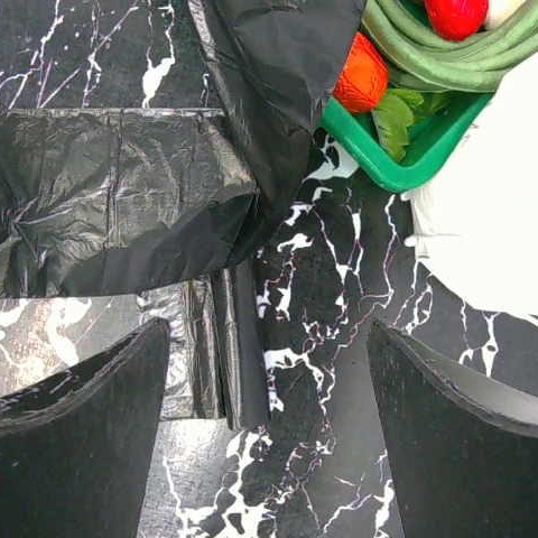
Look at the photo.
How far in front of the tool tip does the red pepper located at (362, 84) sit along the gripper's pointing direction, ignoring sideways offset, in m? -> 0.142 meters
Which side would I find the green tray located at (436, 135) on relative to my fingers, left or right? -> right
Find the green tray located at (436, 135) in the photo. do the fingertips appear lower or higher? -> lower
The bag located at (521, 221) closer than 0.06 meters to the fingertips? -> no
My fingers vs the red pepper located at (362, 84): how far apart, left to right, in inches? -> right by 1.9 inches
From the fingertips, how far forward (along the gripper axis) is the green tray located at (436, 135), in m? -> 0.123 meters
